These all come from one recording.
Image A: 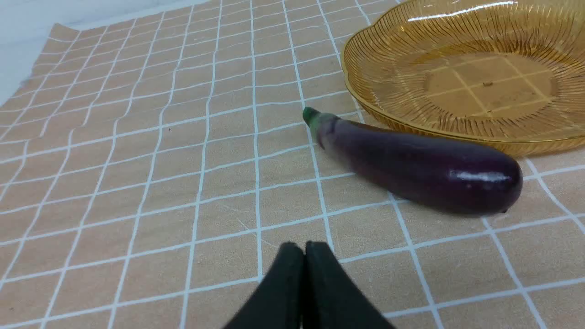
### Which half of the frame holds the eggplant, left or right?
right

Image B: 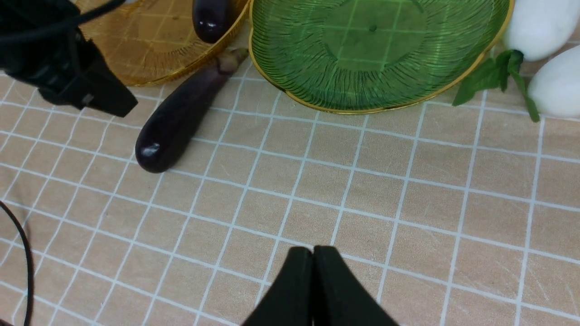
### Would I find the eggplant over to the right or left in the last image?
left

